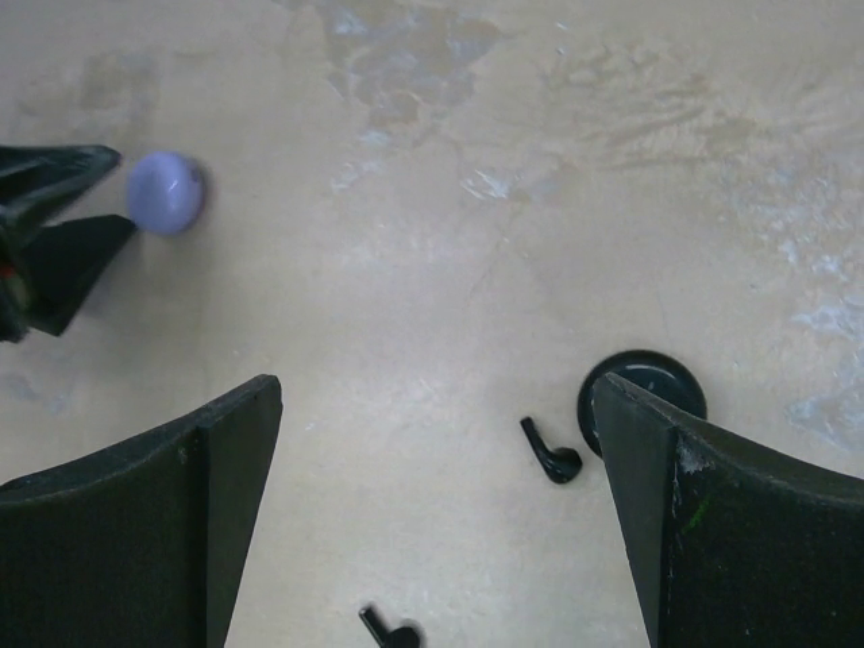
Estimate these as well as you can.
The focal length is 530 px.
### What lateral offset do the fingertips have to make up to be aligned with the black earbud at (562, 462)? Answer in meters. Round it. Use signs: + is left.
-0.05

